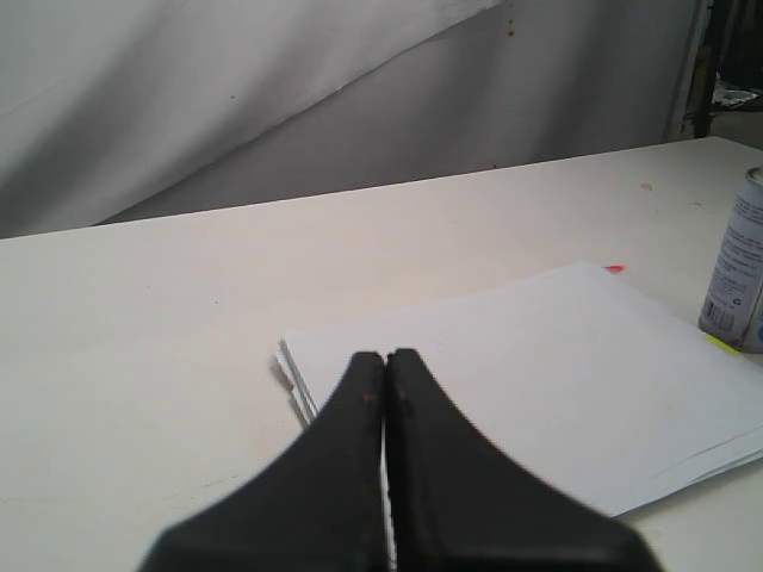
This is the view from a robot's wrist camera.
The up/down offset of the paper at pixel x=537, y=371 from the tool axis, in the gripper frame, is 0.156 m down.
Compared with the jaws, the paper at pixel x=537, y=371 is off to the right.
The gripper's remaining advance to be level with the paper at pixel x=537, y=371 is 0.274 m.
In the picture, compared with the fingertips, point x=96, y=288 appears higher.
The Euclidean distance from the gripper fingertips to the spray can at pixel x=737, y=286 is 0.425 m.
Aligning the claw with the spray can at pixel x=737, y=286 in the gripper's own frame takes 0.269 m to the right and 0.105 m down.
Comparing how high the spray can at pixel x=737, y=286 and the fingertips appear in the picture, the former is higher.
